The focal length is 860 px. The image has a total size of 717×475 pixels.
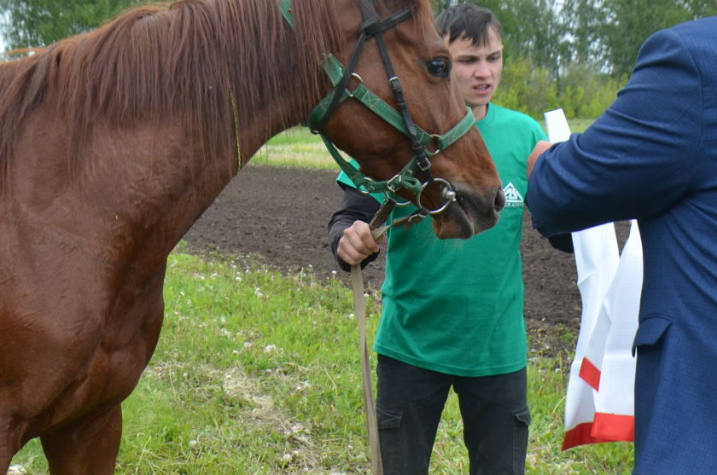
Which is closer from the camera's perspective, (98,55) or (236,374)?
(98,55)

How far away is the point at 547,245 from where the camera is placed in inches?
478

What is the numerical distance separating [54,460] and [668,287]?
76.6 inches

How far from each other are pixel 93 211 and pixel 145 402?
3572 millimetres

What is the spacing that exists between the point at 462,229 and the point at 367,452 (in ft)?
9.78

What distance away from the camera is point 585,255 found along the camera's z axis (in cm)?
361

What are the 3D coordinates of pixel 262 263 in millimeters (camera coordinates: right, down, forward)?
(-1227, 306, 10879)

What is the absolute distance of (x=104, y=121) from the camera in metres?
2.40

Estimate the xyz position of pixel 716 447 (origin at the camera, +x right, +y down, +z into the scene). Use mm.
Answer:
(705, 408, 1882)

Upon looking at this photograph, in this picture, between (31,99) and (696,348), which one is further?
(31,99)

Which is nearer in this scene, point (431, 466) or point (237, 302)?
point (431, 466)

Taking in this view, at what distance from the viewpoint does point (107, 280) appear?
238 centimetres

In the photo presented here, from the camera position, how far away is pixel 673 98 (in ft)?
6.06

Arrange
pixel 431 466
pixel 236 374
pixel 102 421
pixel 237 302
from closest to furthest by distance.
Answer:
pixel 102 421
pixel 431 466
pixel 236 374
pixel 237 302

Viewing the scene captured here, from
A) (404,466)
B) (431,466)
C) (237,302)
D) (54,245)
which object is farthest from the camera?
(237,302)

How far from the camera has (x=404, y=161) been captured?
2546 mm

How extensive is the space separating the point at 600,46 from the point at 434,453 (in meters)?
79.4

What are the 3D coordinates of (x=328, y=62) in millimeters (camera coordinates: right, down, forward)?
(-88, -500, 2424)

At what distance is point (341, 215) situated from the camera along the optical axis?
3293 millimetres

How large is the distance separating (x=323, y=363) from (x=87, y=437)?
3.83m

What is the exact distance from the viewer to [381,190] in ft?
8.40

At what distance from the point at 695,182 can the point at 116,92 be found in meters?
1.51

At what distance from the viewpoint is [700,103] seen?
1.84m
